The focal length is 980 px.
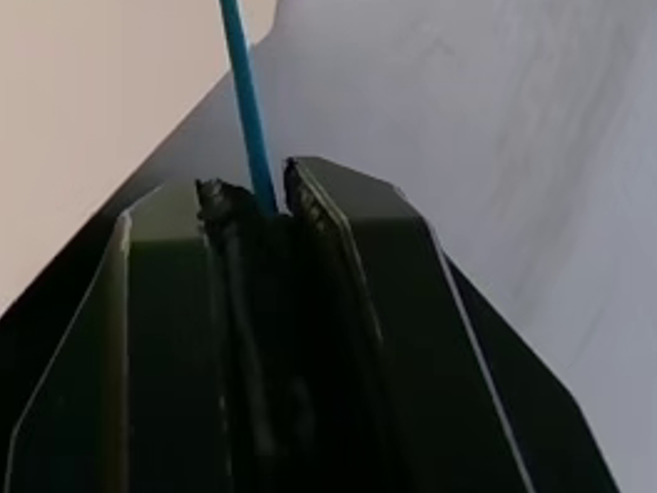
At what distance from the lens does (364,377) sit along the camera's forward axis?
0.064 m

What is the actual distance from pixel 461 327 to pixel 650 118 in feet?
2.317

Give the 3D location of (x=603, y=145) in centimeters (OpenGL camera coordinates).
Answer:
(20.0, 7.6, -75.8)

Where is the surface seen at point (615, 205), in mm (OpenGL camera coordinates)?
(214, 33, -780)

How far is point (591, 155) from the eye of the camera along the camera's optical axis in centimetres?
76.5

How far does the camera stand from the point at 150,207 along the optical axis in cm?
8.0

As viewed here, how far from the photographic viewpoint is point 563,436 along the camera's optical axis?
66 mm

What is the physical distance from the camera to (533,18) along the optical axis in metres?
0.717

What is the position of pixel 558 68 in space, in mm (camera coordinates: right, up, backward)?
(164, 130, -734)

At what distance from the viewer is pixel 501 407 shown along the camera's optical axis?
0.214 ft

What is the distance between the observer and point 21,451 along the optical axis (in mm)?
61

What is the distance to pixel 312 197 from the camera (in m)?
0.079

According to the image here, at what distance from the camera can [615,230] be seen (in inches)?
31.15
